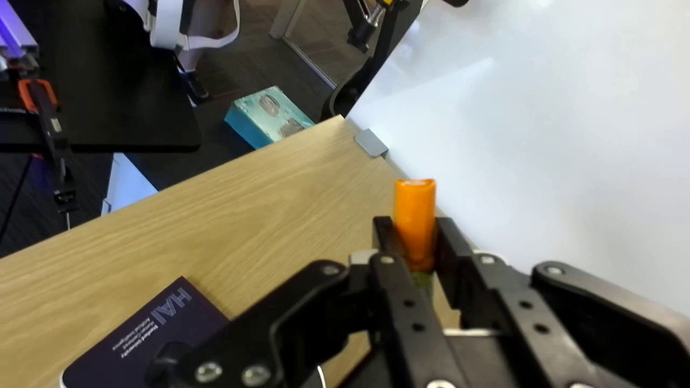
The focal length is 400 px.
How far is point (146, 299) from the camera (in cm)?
38.1
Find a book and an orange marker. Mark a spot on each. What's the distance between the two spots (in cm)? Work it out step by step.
Book: pixel (180, 318), depth ≈ 37.5 cm
Orange marker: pixel (415, 192), depth ≈ 15.7 cm
Difference in the image plane ≈ 21.8 cm
Depth difference = 37.5 - 15.7 = 21.8 cm
Total distance = √(difference in the image plane² + depth difference²) = √(21.8² + 21.8²) = 30.8 cm
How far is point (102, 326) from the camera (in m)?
0.349
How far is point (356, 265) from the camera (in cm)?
13.3
